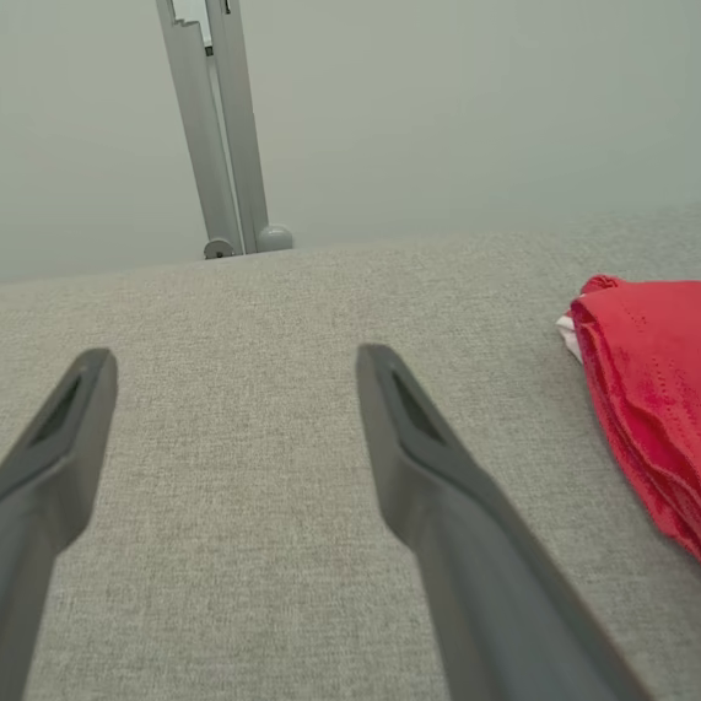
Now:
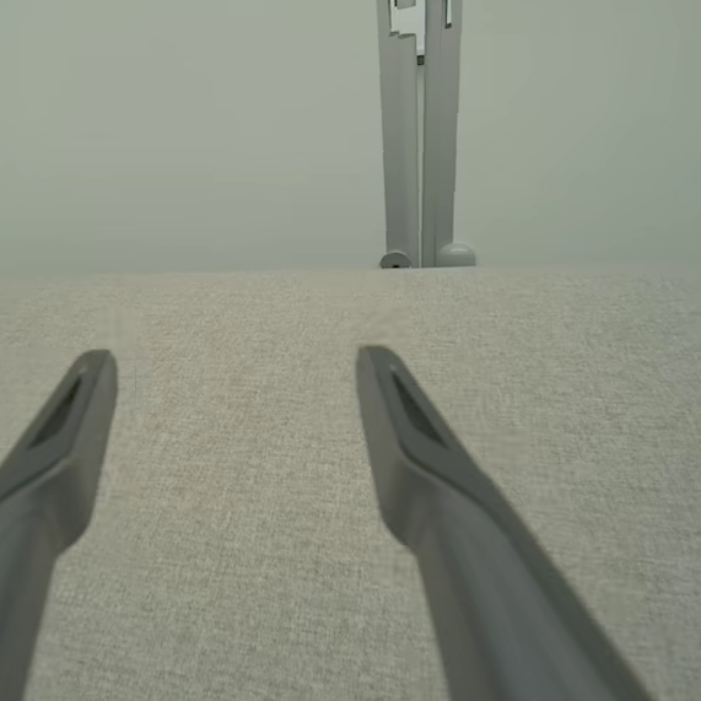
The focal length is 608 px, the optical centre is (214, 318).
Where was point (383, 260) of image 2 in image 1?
[207, 249]
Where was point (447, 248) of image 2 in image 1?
[265, 231]
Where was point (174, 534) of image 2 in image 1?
out of view
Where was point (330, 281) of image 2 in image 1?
[112, 284]
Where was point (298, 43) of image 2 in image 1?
[85, 36]
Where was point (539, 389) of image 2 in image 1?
[281, 377]
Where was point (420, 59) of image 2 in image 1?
[208, 49]
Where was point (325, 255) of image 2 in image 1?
[150, 250]
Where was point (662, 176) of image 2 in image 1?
[443, 144]
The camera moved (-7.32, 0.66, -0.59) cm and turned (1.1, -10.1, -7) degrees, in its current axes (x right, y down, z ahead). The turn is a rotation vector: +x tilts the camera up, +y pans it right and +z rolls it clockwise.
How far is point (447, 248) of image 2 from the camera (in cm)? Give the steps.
In image 1: (265, 231)
Lens distortion: small
With the camera's turn undone = (265, 231) rotated by (-1.1, 10.1, 7) degrees = (385, 254)
Disparity in x = 385 - 447 = -62 px
Pixels from centre = 385 - 214 = 171 px
Depth = (focal length * move right - pixels from centre * move ahead) / disparity = (608 * (-7.32) - 171 * (-0.59)) / (-62) = (-4450.56 - (-100.89)) / (-62) = -4349.67 / (-62) = 70.2 cm
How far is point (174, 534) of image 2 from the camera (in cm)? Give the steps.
In image 1: out of view, so can't triangulate
Estimated depth: about 24.2 cm
